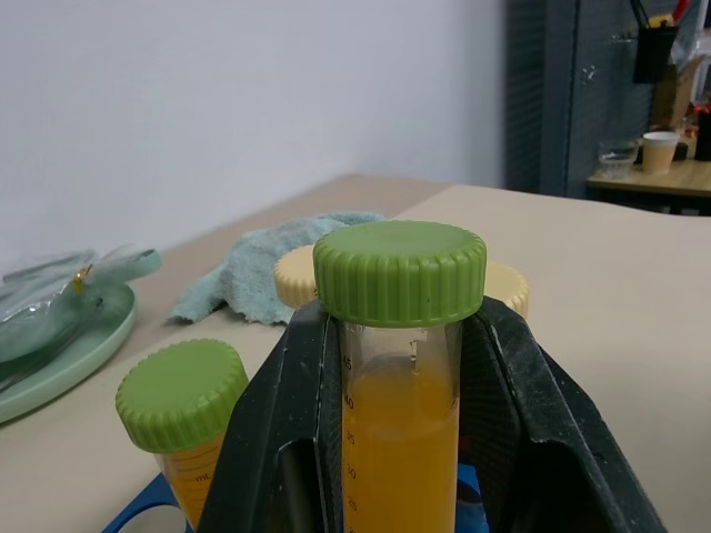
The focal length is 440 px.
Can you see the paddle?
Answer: no
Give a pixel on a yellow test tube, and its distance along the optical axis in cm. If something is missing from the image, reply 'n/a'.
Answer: 400,423, 8.4 centimeters
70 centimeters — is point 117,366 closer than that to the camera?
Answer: yes
